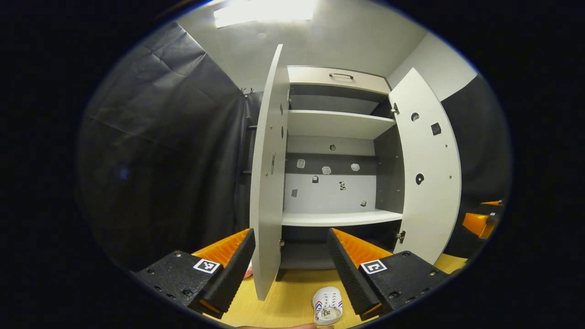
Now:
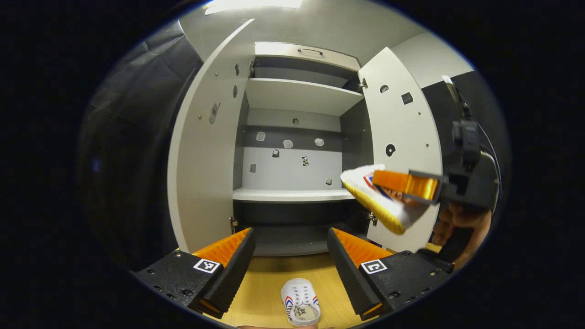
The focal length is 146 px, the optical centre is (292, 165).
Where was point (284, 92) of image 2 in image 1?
[322, 122]
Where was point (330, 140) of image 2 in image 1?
[365, 164]
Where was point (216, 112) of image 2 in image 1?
[273, 160]
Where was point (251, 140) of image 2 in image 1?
[292, 167]
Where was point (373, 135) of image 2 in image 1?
[405, 163]
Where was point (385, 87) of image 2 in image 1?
[416, 114]
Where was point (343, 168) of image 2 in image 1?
[376, 191]
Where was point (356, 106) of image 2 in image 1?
[389, 130]
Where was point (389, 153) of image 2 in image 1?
[418, 182]
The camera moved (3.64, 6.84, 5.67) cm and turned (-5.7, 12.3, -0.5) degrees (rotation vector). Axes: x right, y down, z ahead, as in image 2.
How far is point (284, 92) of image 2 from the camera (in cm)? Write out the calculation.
In image 1: (322, 122)
Lens distortion: too large to triangulate
Depth ≈ 53.2 cm
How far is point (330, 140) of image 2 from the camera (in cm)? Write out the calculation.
In image 1: (365, 164)
Lens distortion: too large to triangulate
Depth ≈ 70.2 cm
